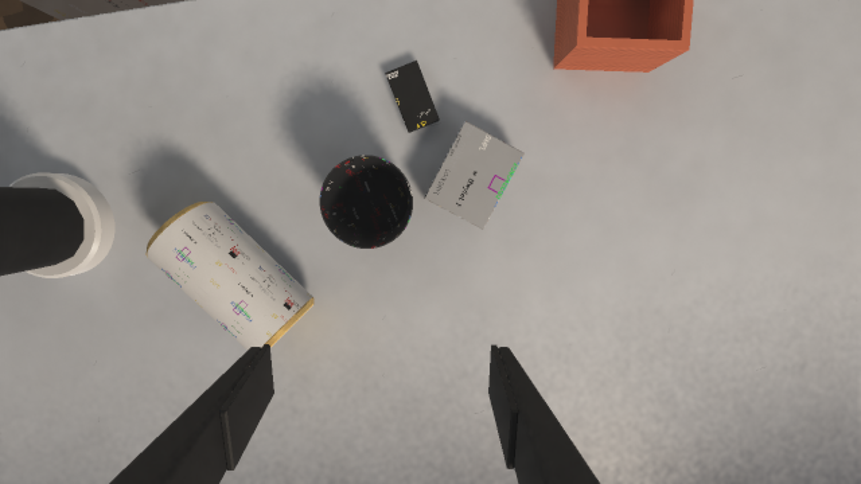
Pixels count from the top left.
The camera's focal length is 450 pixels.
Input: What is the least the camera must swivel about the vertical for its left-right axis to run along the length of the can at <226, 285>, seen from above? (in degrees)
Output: 45°
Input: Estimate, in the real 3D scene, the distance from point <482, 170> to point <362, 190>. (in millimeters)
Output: 107 millimetres
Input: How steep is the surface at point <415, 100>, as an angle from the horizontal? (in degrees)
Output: 0°
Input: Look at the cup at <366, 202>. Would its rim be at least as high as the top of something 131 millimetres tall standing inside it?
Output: no
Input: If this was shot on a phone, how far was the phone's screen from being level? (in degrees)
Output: 6°
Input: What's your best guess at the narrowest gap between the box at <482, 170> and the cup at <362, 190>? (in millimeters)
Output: 10 millimetres
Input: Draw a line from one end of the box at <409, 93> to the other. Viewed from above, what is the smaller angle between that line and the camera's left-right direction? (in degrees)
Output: 68°
